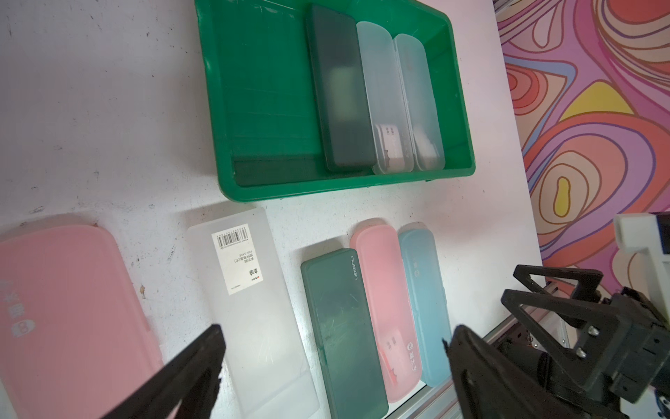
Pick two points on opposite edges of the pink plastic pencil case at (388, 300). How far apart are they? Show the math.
Real size ≈ 22.0 cm
Endpoints: (370, 226), (410, 390)
Size in pixels = √((410 − 370)² + (390 − 226)²) = 169 px
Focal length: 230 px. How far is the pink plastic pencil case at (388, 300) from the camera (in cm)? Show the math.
Distance from the camera = focal length × real size ÷ size in pixels = 230 × 22.0 ÷ 169 = 29.9 cm
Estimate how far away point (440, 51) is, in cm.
39.1
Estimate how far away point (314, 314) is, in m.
0.258
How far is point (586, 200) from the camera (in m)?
0.551
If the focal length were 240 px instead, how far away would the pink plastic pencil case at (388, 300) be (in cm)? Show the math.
Distance from the camera = focal length × real size ÷ size in pixels = 240 × 22.0 ÷ 169 = 31.2 cm
